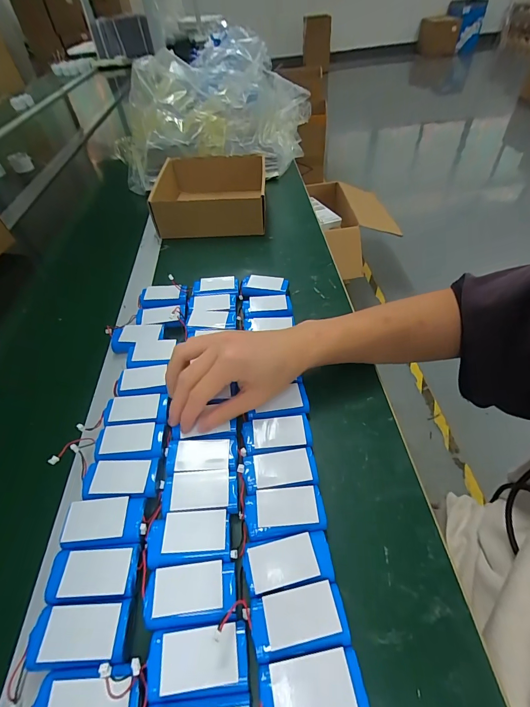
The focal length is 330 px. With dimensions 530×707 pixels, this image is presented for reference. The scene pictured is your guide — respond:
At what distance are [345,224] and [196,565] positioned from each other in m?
1.416

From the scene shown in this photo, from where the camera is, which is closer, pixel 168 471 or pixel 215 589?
pixel 215 589

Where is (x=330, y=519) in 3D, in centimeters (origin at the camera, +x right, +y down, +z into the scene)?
(5.7, 14.5, 29.1)

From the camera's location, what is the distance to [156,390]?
0.371m

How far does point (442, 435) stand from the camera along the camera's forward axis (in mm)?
1075

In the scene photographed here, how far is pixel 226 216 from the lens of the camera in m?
0.572

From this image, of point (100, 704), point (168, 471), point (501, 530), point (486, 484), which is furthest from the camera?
point (486, 484)

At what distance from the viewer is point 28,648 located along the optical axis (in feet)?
0.762

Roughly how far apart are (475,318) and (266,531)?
28.1 cm

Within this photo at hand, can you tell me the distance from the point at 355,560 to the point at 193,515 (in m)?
0.138

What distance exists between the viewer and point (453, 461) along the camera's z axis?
3.356ft

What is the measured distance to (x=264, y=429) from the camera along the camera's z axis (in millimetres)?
332

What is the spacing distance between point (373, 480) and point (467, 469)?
861mm

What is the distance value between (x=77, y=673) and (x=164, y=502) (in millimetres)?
115

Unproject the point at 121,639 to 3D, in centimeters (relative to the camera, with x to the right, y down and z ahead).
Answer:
(-10.0, 19.9, 23.2)

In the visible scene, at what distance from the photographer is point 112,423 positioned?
0.344m

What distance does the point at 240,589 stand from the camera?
0.831 feet

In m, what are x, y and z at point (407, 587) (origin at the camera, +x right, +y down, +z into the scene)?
(0.111, 0.182, 0.260)

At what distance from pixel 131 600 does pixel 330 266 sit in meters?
0.478

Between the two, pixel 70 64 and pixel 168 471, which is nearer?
pixel 168 471

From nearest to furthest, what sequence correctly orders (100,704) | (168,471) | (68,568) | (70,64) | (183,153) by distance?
1. (100,704)
2. (68,568)
3. (168,471)
4. (183,153)
5. (70,64)

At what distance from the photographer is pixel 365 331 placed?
35.7 centimetres

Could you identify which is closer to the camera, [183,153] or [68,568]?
[68,568]
